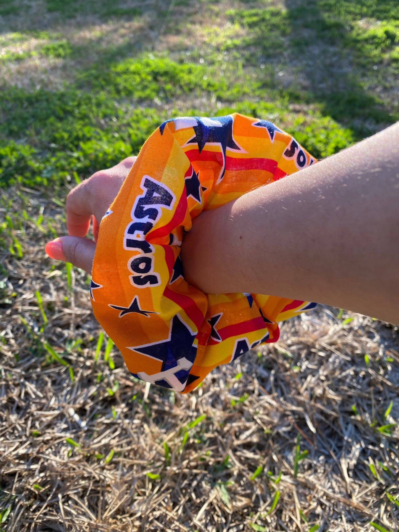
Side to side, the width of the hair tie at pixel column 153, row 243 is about 160 millimetres.
